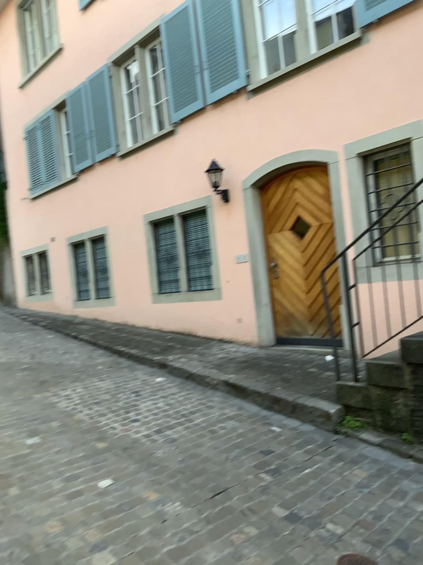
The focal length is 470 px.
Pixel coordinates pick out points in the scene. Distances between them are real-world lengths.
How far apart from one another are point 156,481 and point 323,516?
3.31 ft

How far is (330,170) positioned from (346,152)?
271 millimetres

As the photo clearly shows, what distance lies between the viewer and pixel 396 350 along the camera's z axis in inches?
138

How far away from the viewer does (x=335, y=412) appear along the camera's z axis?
3.68 metres

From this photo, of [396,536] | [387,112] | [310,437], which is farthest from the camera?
[387,112]

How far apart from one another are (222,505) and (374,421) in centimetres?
145

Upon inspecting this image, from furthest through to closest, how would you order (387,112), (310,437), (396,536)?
(387,112)
(310,437)
(396,536)

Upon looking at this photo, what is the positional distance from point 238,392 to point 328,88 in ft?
10.5

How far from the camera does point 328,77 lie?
4.87 meters

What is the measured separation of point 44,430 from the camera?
12.0ft

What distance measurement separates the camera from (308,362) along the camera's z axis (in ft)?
15.7

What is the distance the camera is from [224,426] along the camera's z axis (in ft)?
12.3

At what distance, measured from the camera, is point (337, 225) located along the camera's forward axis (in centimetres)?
491

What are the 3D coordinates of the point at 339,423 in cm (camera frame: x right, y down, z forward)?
(97, 109, 361)

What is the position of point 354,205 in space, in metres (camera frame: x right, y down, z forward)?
(1.43, -0.76, 4.75)

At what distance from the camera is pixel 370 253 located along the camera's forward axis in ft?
14.7

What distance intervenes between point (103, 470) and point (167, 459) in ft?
1.40

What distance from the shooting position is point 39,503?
266 centimetres

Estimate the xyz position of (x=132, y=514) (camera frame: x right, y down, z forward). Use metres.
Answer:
(-0.43, 1.26, 2.54)

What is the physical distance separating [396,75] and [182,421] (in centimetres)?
362

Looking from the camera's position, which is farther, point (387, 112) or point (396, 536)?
point (387, 112)

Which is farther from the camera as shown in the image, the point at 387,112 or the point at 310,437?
the point at 387,112
